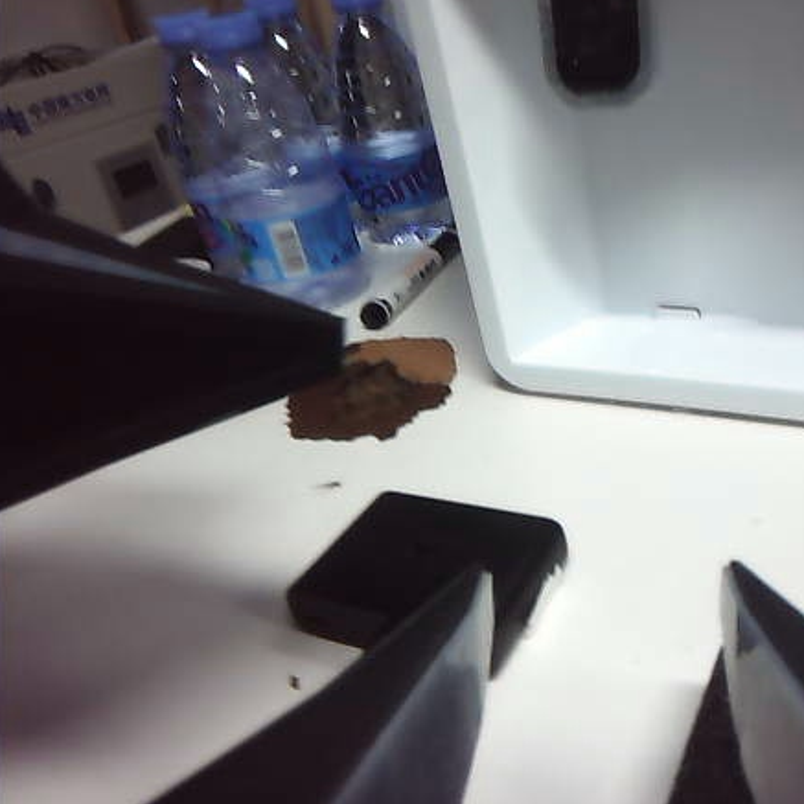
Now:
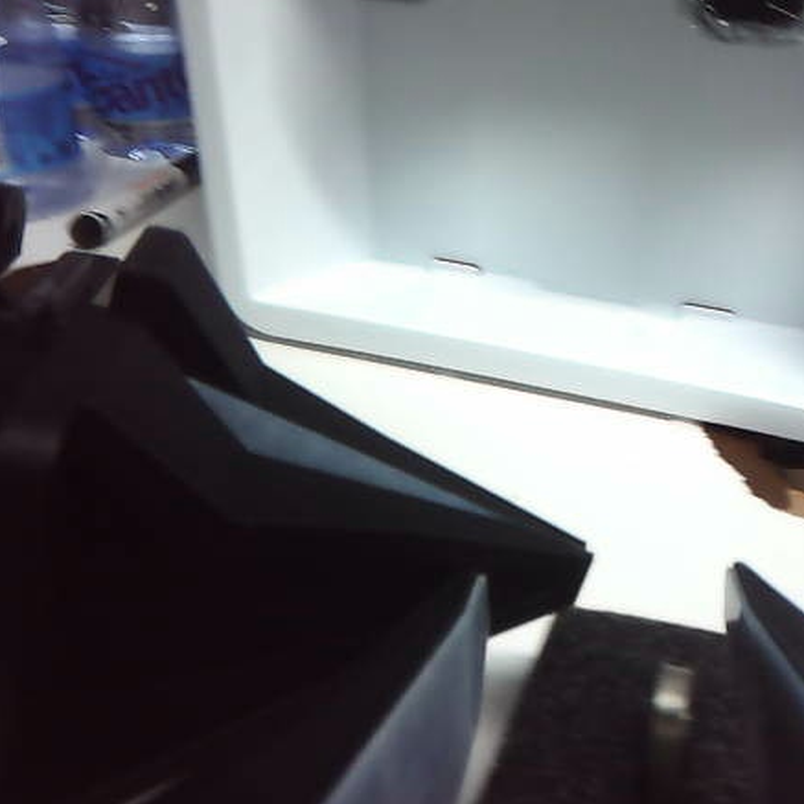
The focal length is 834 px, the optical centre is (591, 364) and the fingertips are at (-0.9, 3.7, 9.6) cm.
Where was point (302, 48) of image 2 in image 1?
[537, 156]
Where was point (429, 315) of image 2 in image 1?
[661, 360]
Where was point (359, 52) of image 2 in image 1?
[581, 149]
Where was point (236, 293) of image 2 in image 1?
[498, 357]
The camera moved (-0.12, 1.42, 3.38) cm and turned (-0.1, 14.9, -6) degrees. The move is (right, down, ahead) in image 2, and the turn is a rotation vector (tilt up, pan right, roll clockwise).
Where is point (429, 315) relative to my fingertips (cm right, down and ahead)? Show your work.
Same point in image 1: (661, 360)
Lens distortion: small
Without the rotation = (661, 360) rotated by (0.1, -14.9, 6) degrees = (443, 354)
Shift in y = 354 - 315 = 39 px
Pixels from centre = 354 - 364 = -10 px
Depth = (focal length * move down - pixels from centre * move ahead) / shift = (834 * 1.42 - (-10) * 3.38) / 39 = (1184.28 - (-33.8)) / 39 = 1218.08 / 39 = 31.2 cm
Right of the camera = (x - centre x) * depth / focal length = (429 - 591) * 31.2 / 834 = -6.1 cm
Down from the camera = (y - centre y) * depth / focal length = (315 - 364) * 31.2 / 834 = -1.8 cm
Offset = (right, down, depth) - fingertips = (-6.1, -1.8, 31.2) - (-0.9, 3.7, 9.6) = (-5.2, -5.5, 21.6) cm
Between the fingers? no
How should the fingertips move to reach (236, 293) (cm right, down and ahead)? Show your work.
Same point in image 1: (498, 357)
Lens distortion: small
Without the rotation = (498, 357) rotated by (0.1, -14.9, 6) degrees = (268, 333)
Shift in y = 333 - 293 = 40 px
Pixels from centre = 333 - 364 = -31 px
Depth = (focal length * move down - pixels from centre * move ahead) / shift = (834 * 1.42 - (-31) * 3.38) / 40 = (1184.28 - (-104.78)) / 40 = 1289.06 / 40 = 32.2 cm
Right of the camera = (x - centre x) * depth / focal length = (236 - 591) * 32.2 / 834 = -13.7 cm
Down from the camera = (y - centre y) * depth / focal length = (293 - 364) * 32.2 / 834 = -2.7 cm
Offset = (right, down, depth) - fingertips = (-13.7, -2.7, 32.2) - (-0.9, 3.7, 9.6) = (-12.8, -6.4, 22.6) cm
Between the fingers? no
